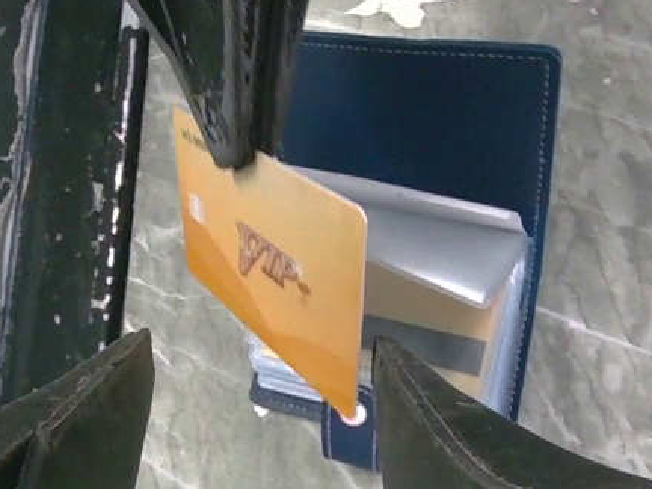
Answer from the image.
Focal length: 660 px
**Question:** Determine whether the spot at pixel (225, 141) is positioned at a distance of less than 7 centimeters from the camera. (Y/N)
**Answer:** N

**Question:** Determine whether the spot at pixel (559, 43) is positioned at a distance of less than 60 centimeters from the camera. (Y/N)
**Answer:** Y

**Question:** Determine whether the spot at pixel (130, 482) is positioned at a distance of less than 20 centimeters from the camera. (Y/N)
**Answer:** Y

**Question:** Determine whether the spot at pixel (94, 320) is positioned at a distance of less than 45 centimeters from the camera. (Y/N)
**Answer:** Y

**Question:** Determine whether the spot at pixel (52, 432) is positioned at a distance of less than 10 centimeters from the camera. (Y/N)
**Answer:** Y

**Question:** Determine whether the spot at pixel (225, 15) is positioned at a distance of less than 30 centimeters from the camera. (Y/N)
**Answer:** Y

